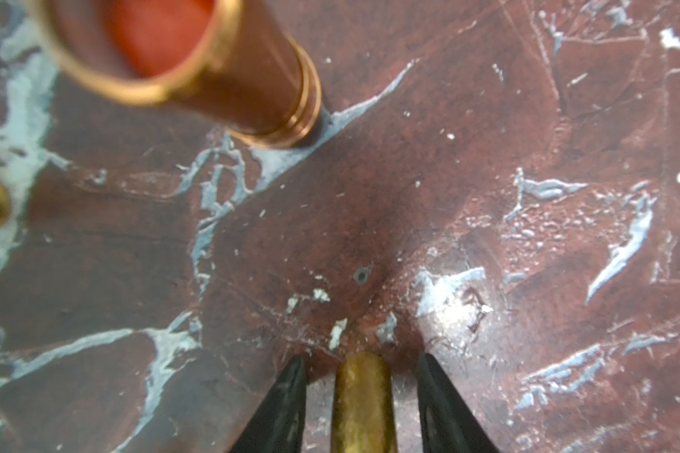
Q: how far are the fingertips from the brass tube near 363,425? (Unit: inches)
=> 0.7 inches.
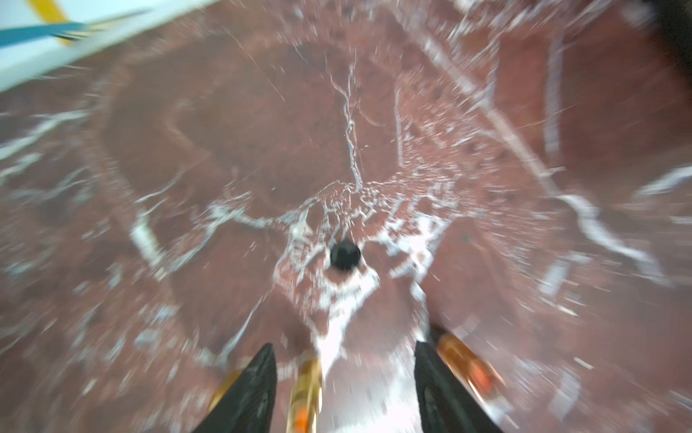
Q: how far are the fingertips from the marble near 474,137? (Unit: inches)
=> 8.0 inches.
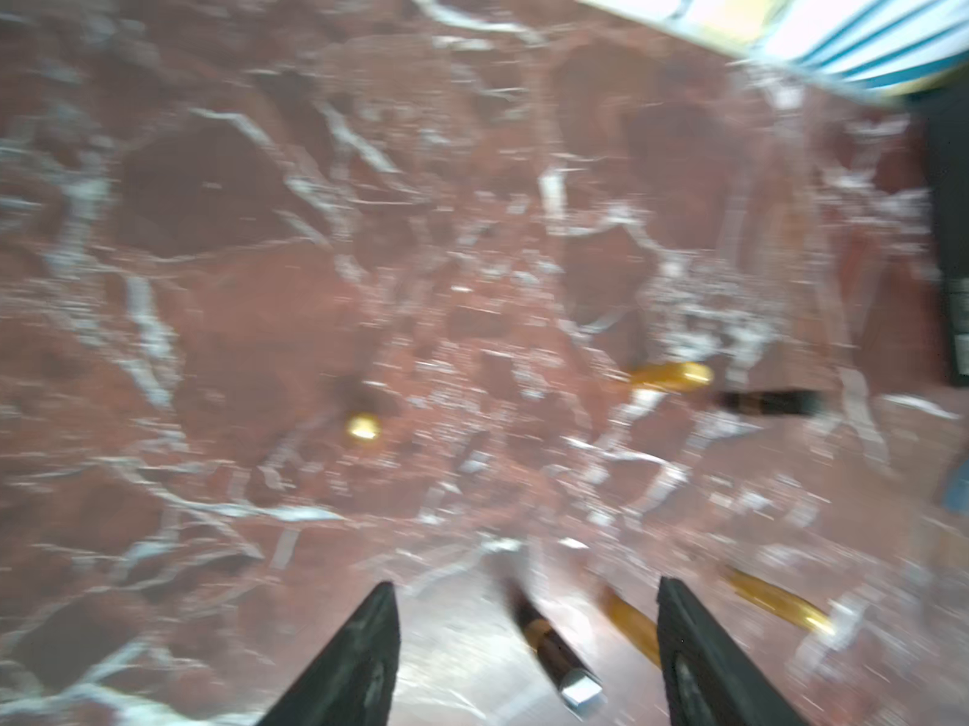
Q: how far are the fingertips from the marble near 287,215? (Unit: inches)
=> 9.9 inches.
